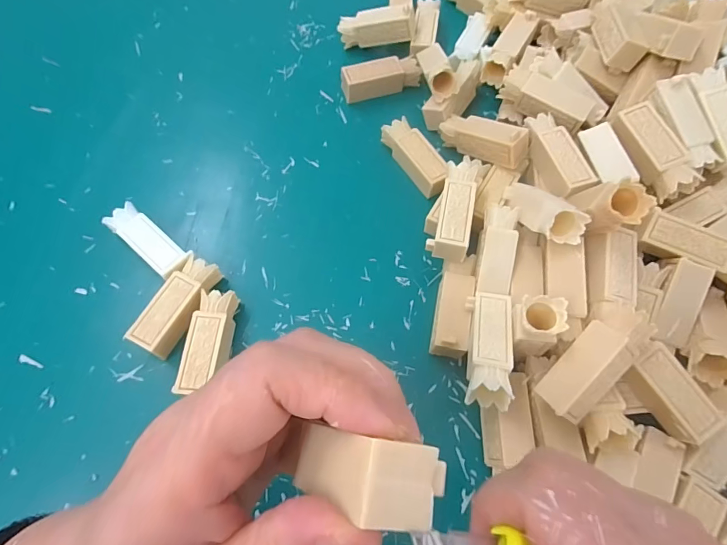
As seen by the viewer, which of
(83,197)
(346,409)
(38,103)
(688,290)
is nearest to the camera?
(346,409)

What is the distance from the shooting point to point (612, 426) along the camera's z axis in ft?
0.661

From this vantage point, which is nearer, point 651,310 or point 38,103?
point 651,310

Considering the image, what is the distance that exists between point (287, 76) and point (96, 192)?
17.3cm

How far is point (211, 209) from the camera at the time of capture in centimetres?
29.3

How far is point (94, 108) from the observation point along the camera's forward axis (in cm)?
33.2

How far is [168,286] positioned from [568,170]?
0.256 meters

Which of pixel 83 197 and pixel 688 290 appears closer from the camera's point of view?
pixel 688 290

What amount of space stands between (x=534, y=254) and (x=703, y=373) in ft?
0.348

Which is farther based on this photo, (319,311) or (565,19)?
(565,19)

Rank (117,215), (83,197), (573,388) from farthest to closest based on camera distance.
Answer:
(83,197)
(117,215)
(573,388)

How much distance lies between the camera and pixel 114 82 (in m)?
0.343

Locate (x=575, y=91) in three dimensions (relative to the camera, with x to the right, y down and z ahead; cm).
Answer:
(14.4, -12.3, 28.3)

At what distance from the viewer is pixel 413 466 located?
0.332ft

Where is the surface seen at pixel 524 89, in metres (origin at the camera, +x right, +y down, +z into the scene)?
(0.110, -0.126, 0.286)

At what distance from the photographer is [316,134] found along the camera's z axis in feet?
1.052

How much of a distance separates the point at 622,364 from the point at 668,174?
4.87 inches

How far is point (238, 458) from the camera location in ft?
0.342

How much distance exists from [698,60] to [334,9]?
291mm

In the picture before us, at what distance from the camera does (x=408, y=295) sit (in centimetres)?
26.9

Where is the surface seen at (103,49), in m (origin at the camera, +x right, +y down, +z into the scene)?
(-0.225, -0.193, 0.360)

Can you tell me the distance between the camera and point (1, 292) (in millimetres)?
265

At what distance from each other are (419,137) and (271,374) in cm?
23.9
